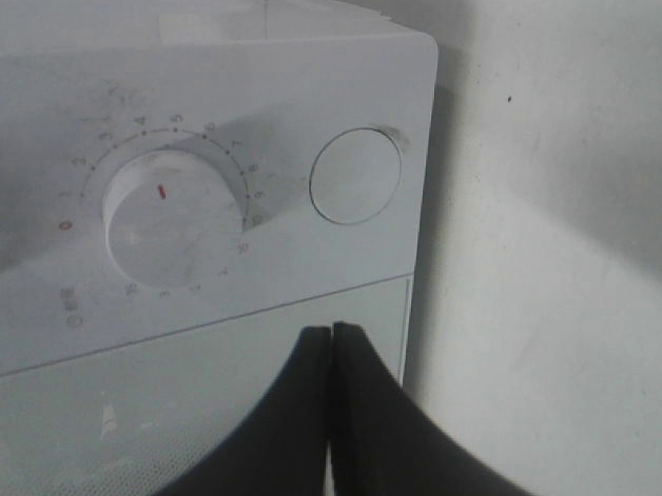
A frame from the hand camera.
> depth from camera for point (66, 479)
194 millimeters
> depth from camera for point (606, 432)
159 millimeters
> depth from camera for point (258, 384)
210 millimeters
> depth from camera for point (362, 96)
168 millimeters
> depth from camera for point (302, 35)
157 millimeters
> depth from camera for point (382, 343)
227 millimeters
